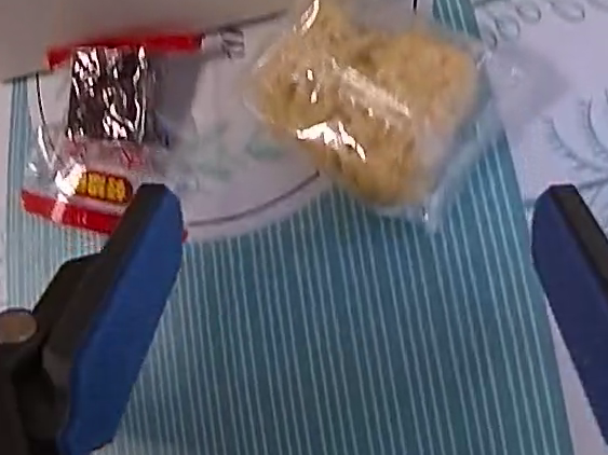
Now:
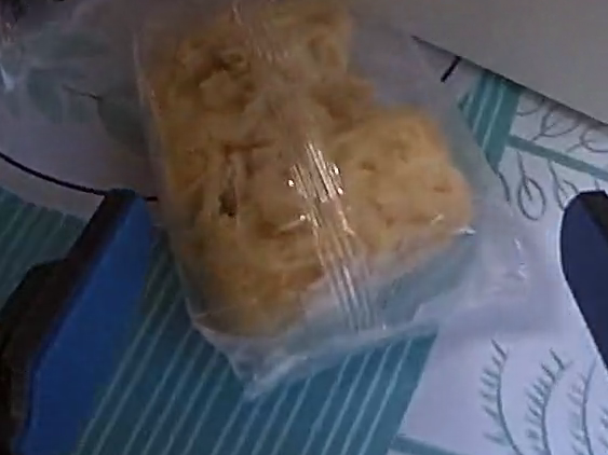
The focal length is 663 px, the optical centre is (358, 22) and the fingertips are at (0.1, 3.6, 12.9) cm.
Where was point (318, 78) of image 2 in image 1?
[346, 52]
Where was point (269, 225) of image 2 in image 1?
[374, 140]
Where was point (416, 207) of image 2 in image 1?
[439, 79]
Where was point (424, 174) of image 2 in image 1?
[432, 60]
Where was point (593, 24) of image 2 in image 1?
out of view
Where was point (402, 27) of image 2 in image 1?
out of view
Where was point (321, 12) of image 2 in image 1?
[323, 17]
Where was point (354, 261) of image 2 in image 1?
[426, 125]
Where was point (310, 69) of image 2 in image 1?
[339, 51]
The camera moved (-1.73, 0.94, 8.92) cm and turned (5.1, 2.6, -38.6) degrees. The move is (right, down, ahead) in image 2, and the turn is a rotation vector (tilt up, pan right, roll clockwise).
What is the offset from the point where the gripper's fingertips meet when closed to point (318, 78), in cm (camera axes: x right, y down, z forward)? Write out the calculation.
In image 1: (346, 52)
Lens distortion: small
Corrected for the turn = (346, 52) rotated by (-5.1, -2.6, 38.6) degrees = (282, 83)
Shift in x = 282 - 318 = -36 px
Pixels from centre = 282 - 358 = -76 px
Depth = (focal length · move right - pixels from centre · move ahead) / shift = (663 · (-1.73) - (-76) · 8.92) / (-36) = (-1146.99 - (-677.92)) / (-36) = -469.07 / (-36) = 13.0 cm
Right of the camera = (x - centre x) · depth / focal length = (318 - 358) · 13.0 / 663 = -0.8 cm
Down from the camera = (y - centre y) · depth / focal length = (78 - 22) · 13.0 / 663 = 1.1 cm
From the fingertips = (right, down, depth) - fingertips = (-0.8, 1.1, 13.0) - (0.1, 3.6, 12.9) = (-0.9, -2.5, 0.1) cm
If I closed now, would that point be between the fingertips? no
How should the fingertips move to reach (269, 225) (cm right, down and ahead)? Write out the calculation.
In image 1: (374, 140)
Lens distortion: too large to triangulate
Depth ≈ 11.7 cm
Right of the camera = (x - centre x) · depth / focal length = (269 - 358) · 11.7 / 663 = -1.6 cm
Down from the camera = (y - centre y) · depth / focal length = (225 - 22) · 11.7 / 663 = 3.6 cm
From the fingertips = (right, down, depth) - fingertips = (-1.6, 3.6, 11.7) - (0.1, 3.6, 12.9) = (-1.7, 0.0, -1.2) cm
If I closed now, would that point be between the fingertips? yes
